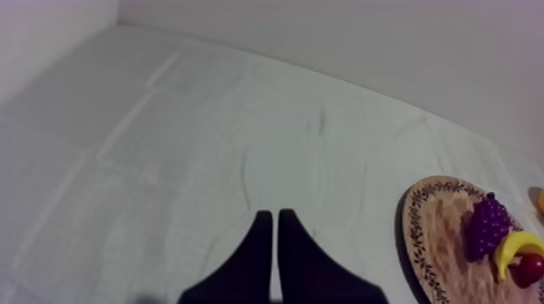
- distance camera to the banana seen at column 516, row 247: 353 millimeters
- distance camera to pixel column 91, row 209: 297 millimeters
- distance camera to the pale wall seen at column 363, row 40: 613 millimeters
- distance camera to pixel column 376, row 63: 640 millimeters
